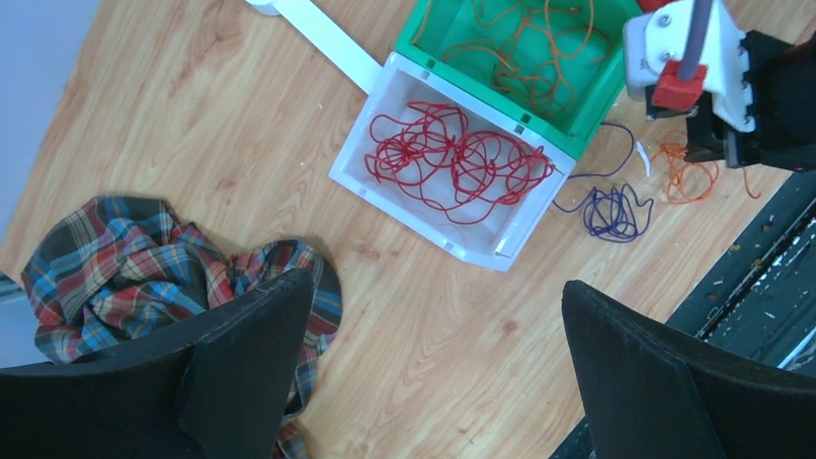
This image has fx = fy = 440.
Q: Is the green bin near [577, 131] inside 10 cm of the manipulator's finger tips?
A: no
Q: Is the white bin near [405, 197] inside 58 cm of the manipulator's finger tips?
A: yes
